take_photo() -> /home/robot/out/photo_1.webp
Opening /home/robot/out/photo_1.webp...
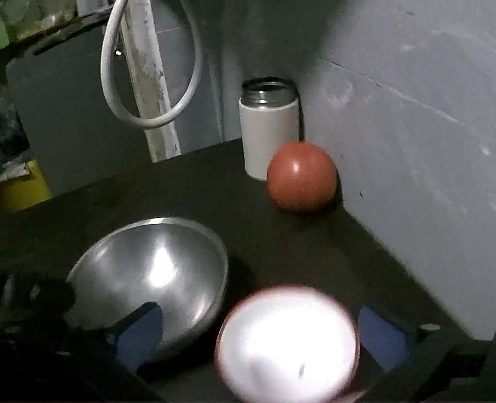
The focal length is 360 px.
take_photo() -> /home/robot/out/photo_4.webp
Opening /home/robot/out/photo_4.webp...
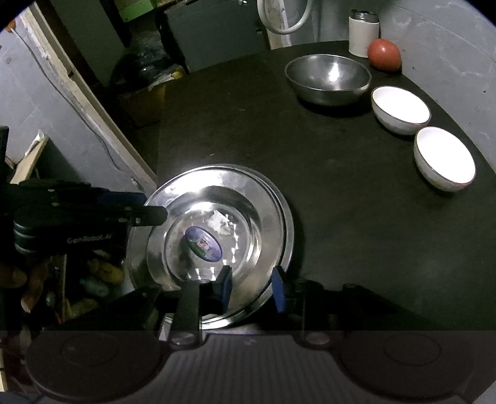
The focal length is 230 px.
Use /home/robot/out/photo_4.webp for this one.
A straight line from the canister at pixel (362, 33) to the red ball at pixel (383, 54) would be 82 mm long.
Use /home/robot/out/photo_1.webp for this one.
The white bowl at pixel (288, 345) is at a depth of 231 mm.
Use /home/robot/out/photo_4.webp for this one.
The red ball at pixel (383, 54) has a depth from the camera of 303 mm.
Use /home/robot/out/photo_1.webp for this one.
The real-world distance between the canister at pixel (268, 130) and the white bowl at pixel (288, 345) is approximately 243 mm.
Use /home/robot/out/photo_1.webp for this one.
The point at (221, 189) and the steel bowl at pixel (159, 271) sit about 156 mm from each other.
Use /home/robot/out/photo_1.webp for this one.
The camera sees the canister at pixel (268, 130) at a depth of 399 mm.
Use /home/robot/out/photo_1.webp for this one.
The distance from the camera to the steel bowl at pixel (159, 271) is 300 mm.
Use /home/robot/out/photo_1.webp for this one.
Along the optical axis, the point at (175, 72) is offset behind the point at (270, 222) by 302 mm.
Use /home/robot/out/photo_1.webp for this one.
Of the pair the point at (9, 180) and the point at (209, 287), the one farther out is the point at (9, 180).
